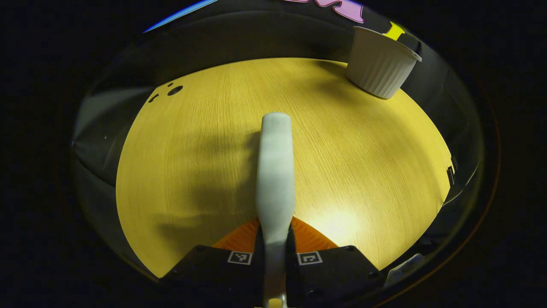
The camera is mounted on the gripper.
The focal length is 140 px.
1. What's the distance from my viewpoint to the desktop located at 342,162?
17.2 cm
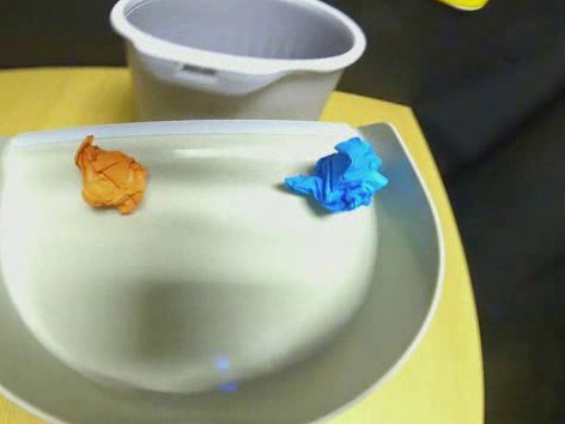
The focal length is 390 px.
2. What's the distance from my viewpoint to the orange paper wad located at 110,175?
16.5 cm
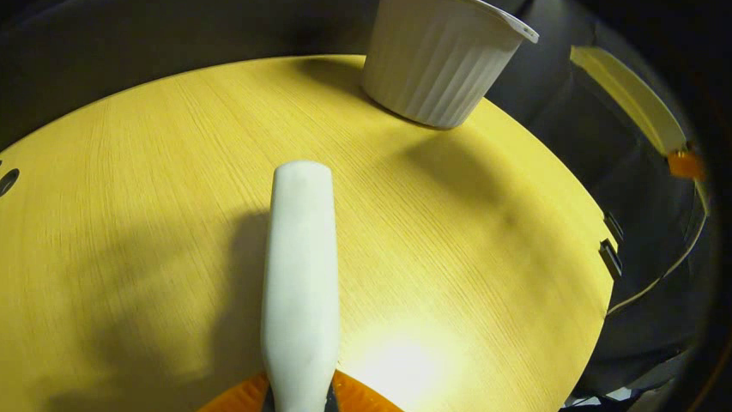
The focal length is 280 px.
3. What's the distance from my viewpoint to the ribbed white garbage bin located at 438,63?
28.5 cm
